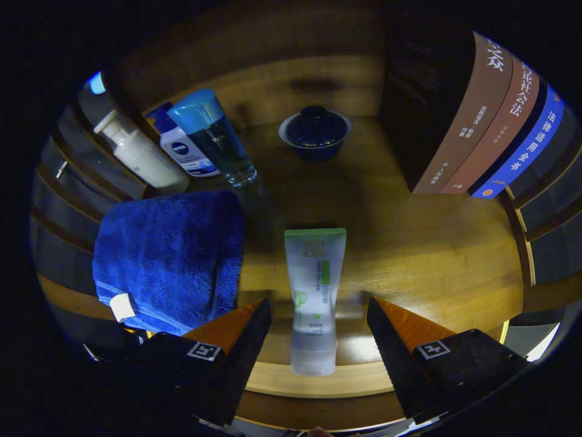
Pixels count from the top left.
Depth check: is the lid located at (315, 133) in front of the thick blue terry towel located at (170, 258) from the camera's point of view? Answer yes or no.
No.
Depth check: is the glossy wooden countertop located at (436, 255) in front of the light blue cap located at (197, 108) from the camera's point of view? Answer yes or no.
No.
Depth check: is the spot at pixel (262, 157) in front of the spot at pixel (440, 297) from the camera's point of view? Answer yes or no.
No.
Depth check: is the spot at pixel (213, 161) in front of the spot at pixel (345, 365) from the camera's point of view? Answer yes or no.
No.
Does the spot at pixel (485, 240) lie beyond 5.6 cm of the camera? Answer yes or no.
Yes.
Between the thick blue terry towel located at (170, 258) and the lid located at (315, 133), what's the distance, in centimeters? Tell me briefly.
Estimated: 18.6 cm.
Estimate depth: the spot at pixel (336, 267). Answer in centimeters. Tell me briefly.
Estimated at 16.2 cm.
